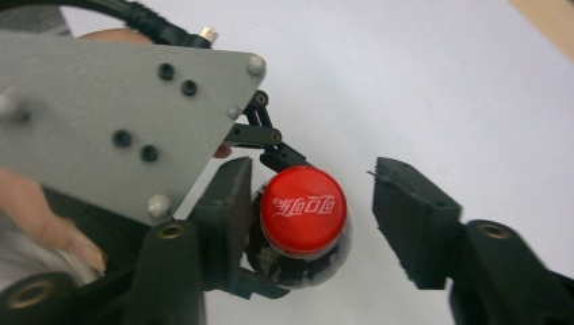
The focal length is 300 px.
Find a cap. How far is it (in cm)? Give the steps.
Location: (303, 210)
Endpoints: (303, 165), (303, 257)
Apparent size = 257 − 165 = 92 px
Physical size ≈ 2.8 cm
Depth = focal length × physical size ÷ apparent size = 300 × 2.8 ÷ 92 = 9.1 cm
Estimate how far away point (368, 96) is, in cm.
32.9
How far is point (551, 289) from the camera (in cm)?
6.4
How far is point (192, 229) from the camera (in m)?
0.077
